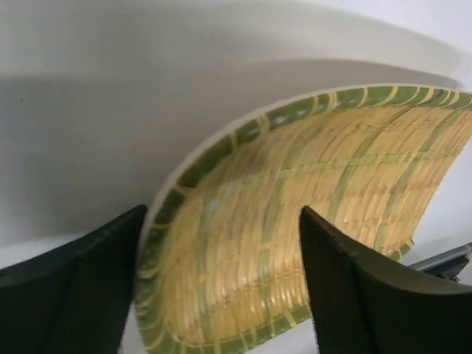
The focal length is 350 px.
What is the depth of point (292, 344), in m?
0.334
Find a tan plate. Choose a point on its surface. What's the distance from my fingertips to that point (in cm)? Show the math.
Where the fingertips would meet: at (220, 211), depth: about 14.9 cm
Tan plate: at (362, 155), depth: about 18.3 cm
Forward = object depth - fingertip depth = 18.3 - 14.9 = 3.4 cm
Right of the fingertips: about 7.4 cm
Down from the fingertips: about -2.6 cm
Distance = sqrt(forward^2 + right^2 + down^2) = sqrt(3.4^2 + 7.4^2 + (-2.6)^2) = 8.5 cm
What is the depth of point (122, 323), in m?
0.120
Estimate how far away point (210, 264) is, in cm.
17.9
